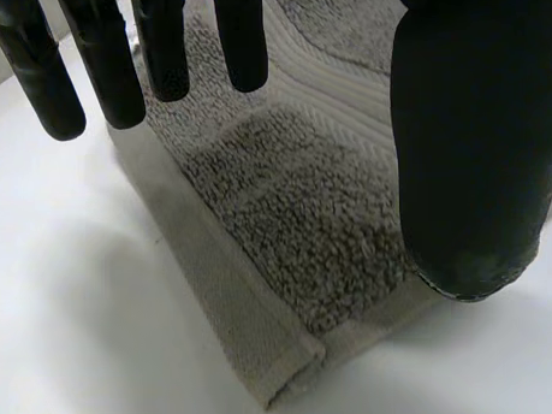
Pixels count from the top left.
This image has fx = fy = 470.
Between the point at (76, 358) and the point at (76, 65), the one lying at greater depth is the point at (76, 65).
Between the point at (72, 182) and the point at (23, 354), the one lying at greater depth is the point at (72, 182).
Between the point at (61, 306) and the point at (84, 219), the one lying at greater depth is the point at (84, 219).
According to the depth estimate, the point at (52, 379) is 148mm from the camera.
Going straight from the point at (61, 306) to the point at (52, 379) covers 34mm.
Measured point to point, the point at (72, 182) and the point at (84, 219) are 42mm apart.
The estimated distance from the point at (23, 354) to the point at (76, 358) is 27mm.
